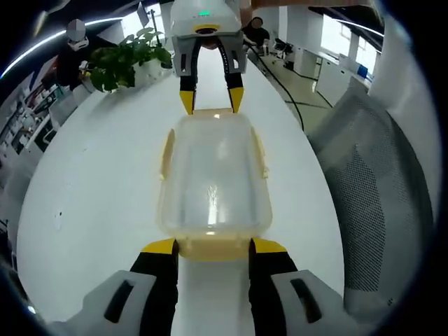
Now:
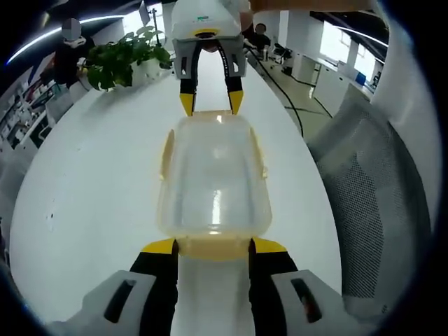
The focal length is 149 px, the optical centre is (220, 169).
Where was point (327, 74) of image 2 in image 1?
[328, 68]
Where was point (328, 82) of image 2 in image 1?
[330, 75]
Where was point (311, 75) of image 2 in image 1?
[313, 69]
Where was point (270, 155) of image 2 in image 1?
[271, 149]
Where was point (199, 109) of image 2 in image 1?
[200, 107]
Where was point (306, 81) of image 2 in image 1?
[309, 75]
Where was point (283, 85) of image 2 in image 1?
[285, 80]
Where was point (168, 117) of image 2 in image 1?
[171, 115]
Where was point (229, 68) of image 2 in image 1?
[229, 65]
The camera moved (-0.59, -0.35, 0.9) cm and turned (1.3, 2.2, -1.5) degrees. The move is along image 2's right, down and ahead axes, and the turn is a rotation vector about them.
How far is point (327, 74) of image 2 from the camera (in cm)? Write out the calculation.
In image 1: (328, 68)
Lens distortion: too large to triangulate
Depth: about 171.2 cm
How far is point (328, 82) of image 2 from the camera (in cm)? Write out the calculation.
In image 1: (330, 75)
Lens distortion: too large to triangulate
Depth: about 175.5 cm
